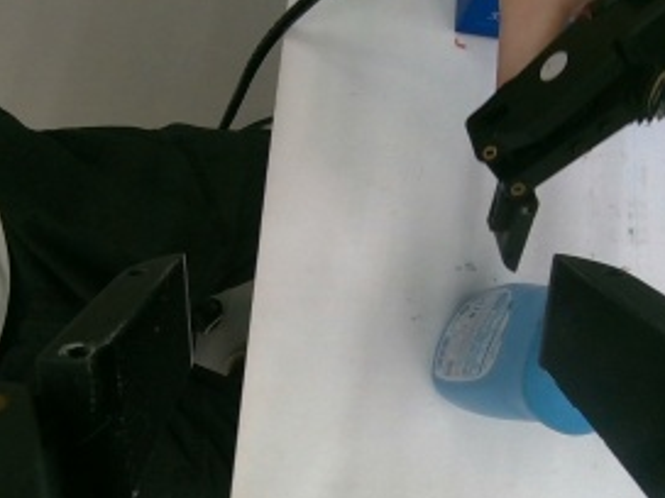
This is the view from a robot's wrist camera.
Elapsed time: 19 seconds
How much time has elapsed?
19 seconds
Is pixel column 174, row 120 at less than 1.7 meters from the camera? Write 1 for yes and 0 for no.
1
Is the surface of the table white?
Yes, it is.
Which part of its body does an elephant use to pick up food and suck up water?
An elephant uses its trunk.
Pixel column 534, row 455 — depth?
0.391 meters
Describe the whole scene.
A blue container with a pale label lies on a white table, with black gripper jaws at the left and right edges of the view. Another black mechanical arm reaches in from the upper right, near a bit of bare skin and a small dark blue item. To the left of the table there is dark fabric, with a black cable above it.
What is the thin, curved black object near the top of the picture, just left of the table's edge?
It is a black cable.
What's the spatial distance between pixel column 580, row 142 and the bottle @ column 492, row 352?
0.144 meters
